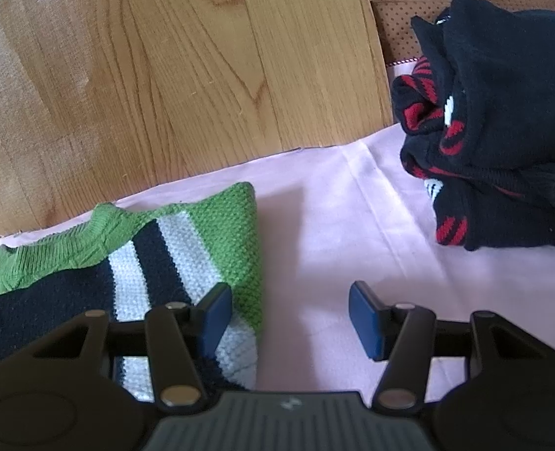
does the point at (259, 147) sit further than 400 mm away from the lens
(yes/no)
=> no
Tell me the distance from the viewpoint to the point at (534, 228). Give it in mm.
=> ~150 mm
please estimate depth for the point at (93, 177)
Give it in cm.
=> ~29.7 cm
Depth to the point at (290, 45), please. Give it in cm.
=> ~24.2 cm
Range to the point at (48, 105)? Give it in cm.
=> ~24.9 cm
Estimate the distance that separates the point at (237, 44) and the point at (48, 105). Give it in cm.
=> ~16.6 cm
